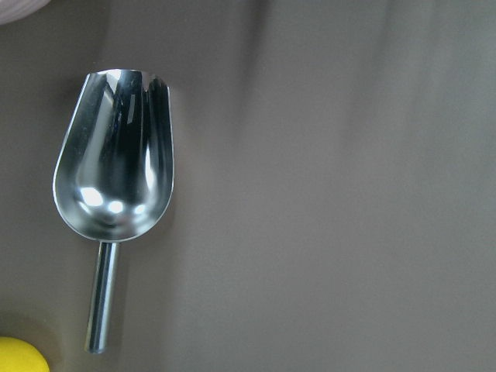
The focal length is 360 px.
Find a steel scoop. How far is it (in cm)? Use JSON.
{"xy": [114, 174], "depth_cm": 29.4}
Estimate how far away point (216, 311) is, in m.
0.35
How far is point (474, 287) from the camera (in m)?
0.35
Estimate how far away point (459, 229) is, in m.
0.34
